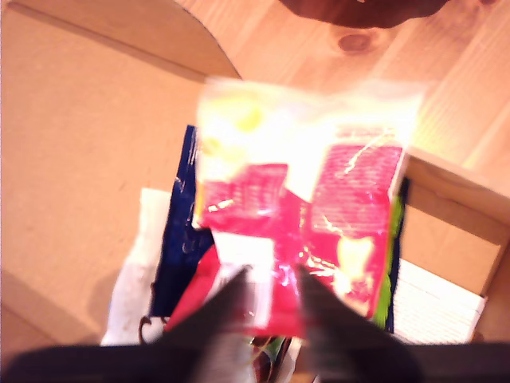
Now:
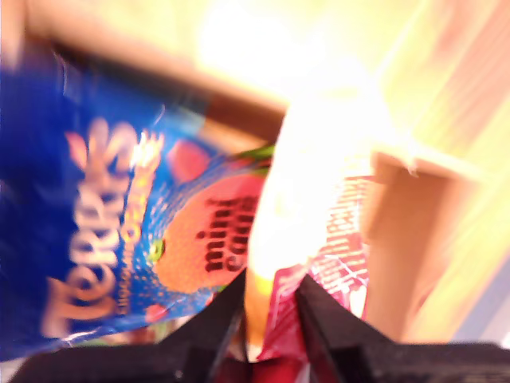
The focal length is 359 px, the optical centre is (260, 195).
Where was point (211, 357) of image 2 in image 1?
on the gripper
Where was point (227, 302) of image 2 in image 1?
on the gripper
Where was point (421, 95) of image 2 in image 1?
out of view
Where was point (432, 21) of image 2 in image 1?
out of view
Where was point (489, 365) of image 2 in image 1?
on the gripper
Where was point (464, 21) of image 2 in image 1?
out of view
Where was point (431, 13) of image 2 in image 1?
out of view
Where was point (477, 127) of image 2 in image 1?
out of view
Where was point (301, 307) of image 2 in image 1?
on the gripper
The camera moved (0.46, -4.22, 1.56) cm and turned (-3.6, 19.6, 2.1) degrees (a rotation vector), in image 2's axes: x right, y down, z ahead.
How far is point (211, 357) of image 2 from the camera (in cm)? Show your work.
Same point in image 1: it moves with the camera, so can't triangulate
Depth by eye ≈ 7.1 cm
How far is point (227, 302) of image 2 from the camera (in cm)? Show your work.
Same point in image 1: it moves with the camera, so can't triangulate
Depth by eye ≈ 9.9 cm
